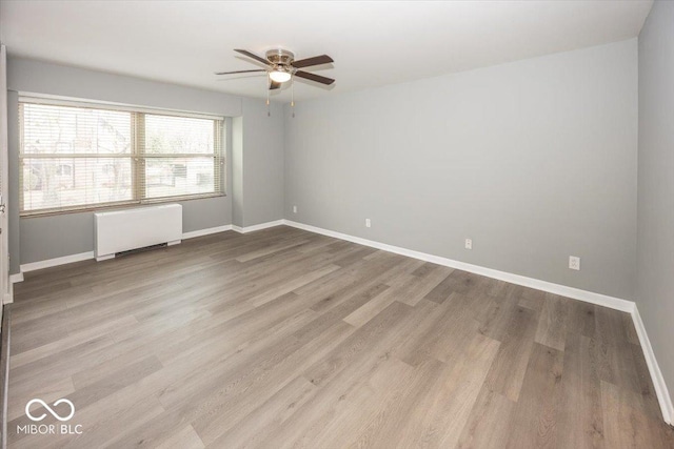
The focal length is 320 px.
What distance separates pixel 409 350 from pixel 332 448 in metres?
1.00

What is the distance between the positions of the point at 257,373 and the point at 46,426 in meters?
1.08

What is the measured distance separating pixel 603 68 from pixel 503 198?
143cm

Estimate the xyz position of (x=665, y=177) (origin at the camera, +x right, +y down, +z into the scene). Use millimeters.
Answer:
(2034, -294, 1964)

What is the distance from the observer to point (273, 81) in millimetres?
3539

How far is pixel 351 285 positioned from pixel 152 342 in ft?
6.37

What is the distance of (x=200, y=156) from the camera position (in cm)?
550

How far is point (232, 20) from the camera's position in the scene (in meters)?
2.51

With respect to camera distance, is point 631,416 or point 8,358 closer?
point 631,416

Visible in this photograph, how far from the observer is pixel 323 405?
1818mm

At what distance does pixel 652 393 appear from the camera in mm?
1915

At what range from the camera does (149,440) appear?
157cm

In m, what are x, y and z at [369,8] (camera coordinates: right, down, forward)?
(0.23, -1.56, 2.29)

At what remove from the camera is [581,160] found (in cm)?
305

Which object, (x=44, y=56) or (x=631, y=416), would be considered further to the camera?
(x=44, y=56)

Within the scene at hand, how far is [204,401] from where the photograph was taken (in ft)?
6.02

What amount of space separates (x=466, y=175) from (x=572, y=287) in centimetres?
164

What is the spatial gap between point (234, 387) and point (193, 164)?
444 cm

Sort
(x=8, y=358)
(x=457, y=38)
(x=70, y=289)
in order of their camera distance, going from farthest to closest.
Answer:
(x=70, y=289) > (x=457, y=38) > (x=8, y=358)

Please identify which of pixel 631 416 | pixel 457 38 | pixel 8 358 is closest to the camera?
pixel 631 416

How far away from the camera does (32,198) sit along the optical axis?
12.7ft

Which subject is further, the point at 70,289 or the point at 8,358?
the point at 70,289

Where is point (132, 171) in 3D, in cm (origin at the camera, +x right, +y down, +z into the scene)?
(-305, -78, 472)
